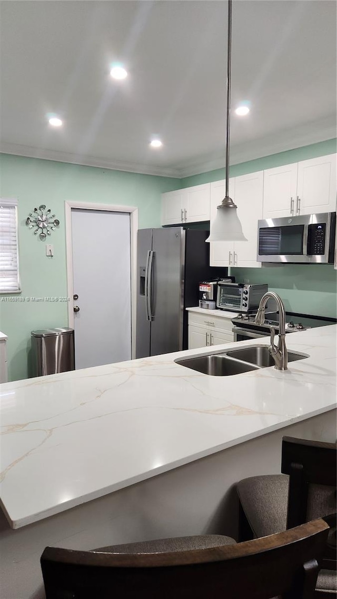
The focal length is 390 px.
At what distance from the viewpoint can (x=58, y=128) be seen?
3.41m

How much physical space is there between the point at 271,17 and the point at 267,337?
185cm

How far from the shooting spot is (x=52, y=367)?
4.07 meters

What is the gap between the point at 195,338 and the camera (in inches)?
167

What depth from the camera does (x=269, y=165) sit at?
3.97 meters

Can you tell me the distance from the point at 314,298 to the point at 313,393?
2252 mm

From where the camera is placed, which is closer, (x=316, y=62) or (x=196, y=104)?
(x=316, y=62)

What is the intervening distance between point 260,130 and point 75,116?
163cm

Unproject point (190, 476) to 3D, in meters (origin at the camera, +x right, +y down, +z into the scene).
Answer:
(0.07, 0.54, 1.19)

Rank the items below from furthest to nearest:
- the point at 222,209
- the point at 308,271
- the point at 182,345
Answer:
the point at 182,345 > the point at 308,271 > the point at 222,209

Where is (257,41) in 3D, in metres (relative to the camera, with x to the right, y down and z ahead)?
(0.47, -1.36, 2.04)

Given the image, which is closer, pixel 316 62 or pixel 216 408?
pixel 216 408

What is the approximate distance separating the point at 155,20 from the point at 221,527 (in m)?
2.20

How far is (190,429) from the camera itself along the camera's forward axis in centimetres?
120

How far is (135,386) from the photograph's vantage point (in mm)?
1613

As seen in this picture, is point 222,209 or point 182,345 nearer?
point 222,209

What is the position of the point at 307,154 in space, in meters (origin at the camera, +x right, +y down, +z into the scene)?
(1.28, -1.34, 3.59)

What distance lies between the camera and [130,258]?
4938 mm

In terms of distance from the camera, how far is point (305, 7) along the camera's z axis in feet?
5.85

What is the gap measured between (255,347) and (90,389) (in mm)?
1215

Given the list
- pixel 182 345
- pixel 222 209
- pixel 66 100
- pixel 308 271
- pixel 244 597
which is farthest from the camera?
pixel 182 345

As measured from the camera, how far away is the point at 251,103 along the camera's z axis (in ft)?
9.36

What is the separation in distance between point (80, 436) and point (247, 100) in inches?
102
